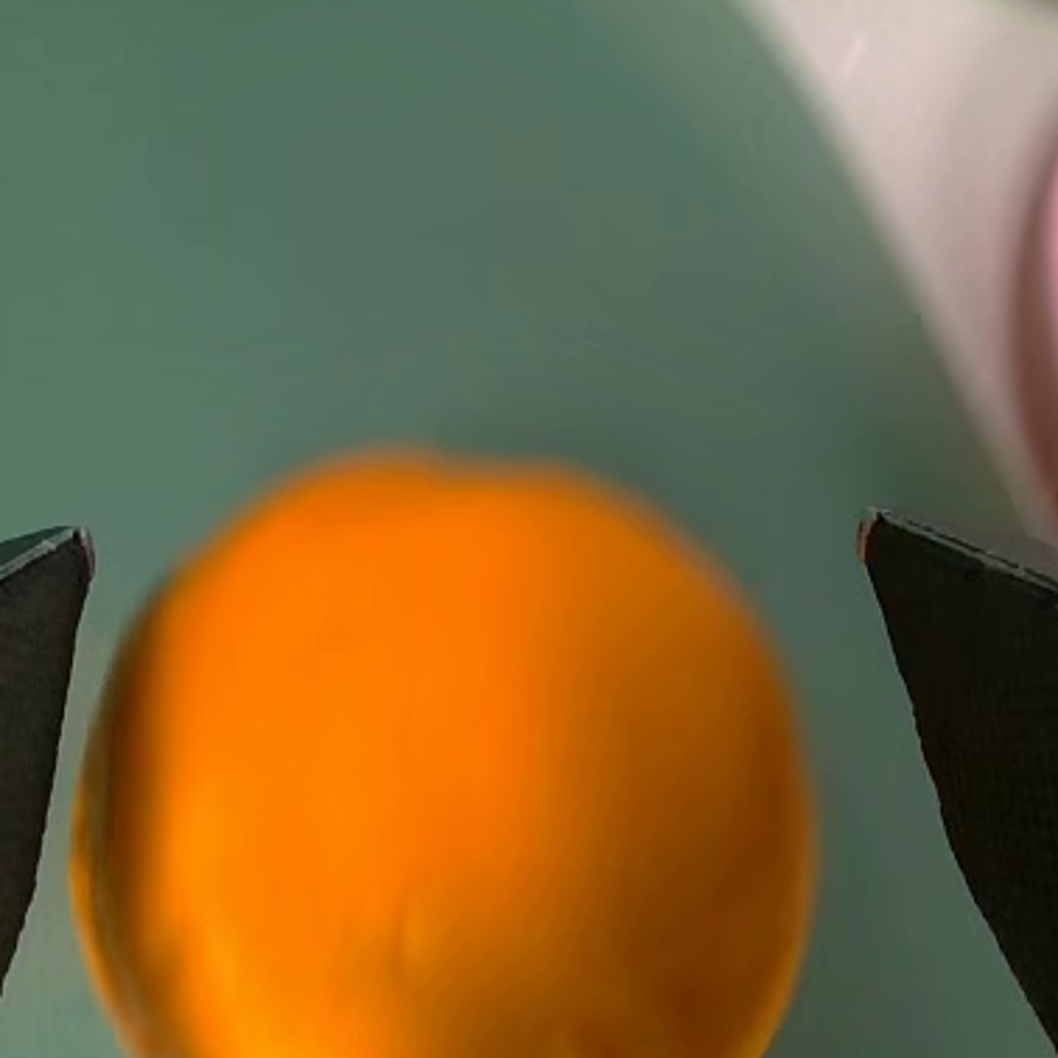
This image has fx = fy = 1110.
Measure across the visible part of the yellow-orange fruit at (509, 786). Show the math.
Real size ≈ 5.9 cm
Edges: (82, 786), (807, 786)
Size in pixels = 807 - 82 = 725 px
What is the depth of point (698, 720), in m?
0.085
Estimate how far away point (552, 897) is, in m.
0.076
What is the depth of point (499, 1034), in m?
0.073
